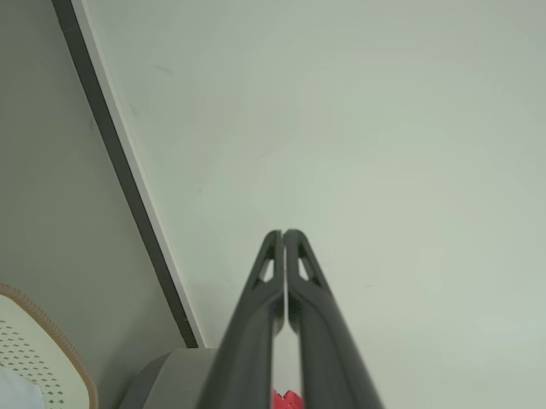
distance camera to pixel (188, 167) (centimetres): 76.4
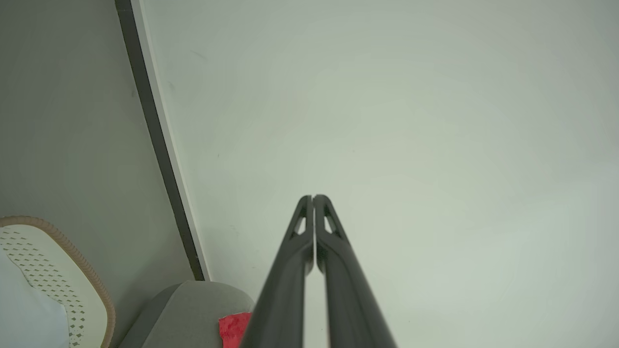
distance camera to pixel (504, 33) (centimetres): 58.3
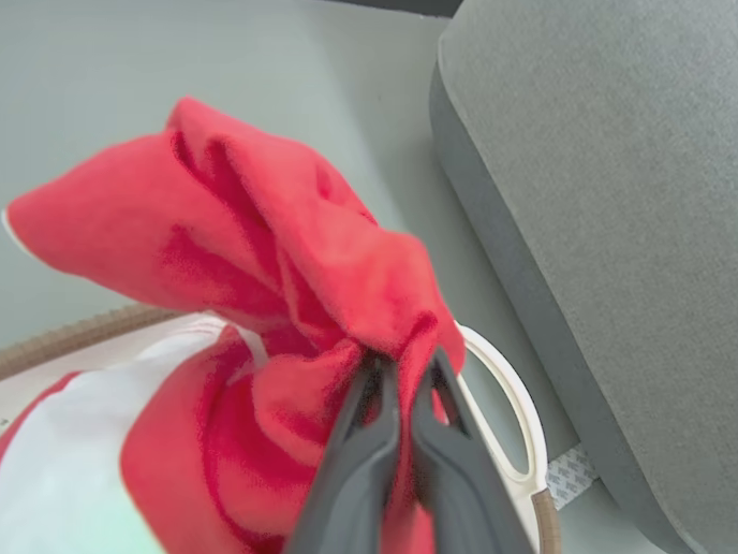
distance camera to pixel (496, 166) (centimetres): 47.9
